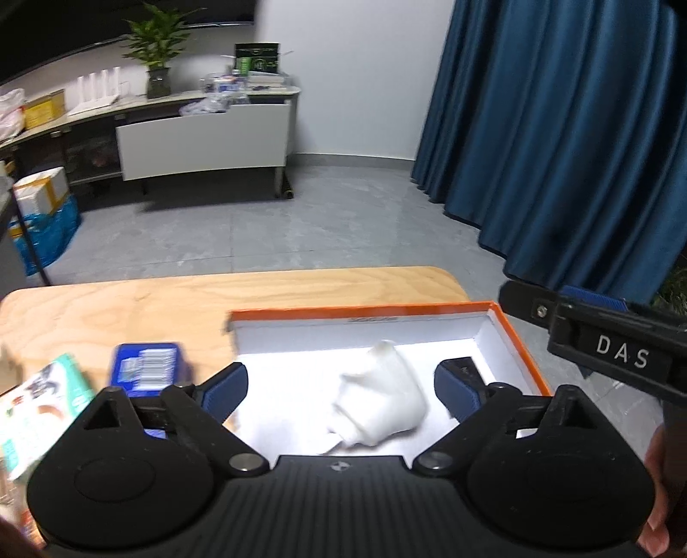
How far away from the viewer does the point at <250, 269> sit? Round it. Answer in a sentence.
From the lens, the point at <250, 269> is about 0.94 meters away.
Can you tell how far the point at <599, 246> is from the camera? Round it. Answer in a sentence.
Seen from the camera, the point at <599, 246> lies at a depth of 0.76 meters.
What's the distance from my viewpoint to the point at <245, 134>? Round it. Tell me briefly.
The scene depth at the point at <245, 134> is 0.98 meters.
how far is it the point at <245, 134> to the point at <163, 380>
Round it. Answer in a sentence.
The 3D distance between the point at <245, 134> and the point at <163, 380> comes to 1.02 meters.
What is the depth separation between the point at <163, 380> and the point at <306, 317>, the farther of the two? Round it. Answer in a sentence.
The range offset of the point at <306, 317> beyond the point at <163, 380> is 0.05 meters.
